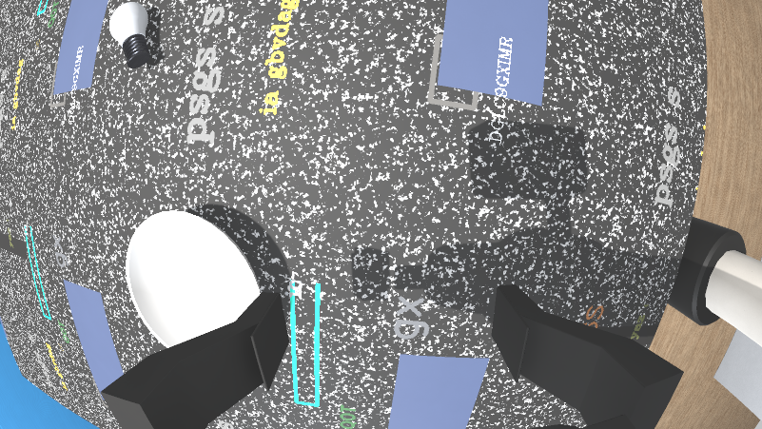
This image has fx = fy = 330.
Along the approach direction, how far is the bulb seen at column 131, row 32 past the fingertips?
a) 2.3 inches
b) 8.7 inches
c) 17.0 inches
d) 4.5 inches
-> a)
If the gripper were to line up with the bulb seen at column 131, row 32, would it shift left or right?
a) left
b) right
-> a)
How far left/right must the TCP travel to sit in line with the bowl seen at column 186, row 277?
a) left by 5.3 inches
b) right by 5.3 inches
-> a)
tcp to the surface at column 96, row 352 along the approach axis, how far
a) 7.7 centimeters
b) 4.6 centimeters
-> a)
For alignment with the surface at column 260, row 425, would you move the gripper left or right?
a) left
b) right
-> a)
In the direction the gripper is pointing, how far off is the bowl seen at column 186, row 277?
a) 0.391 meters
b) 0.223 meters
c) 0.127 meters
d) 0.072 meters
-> d)
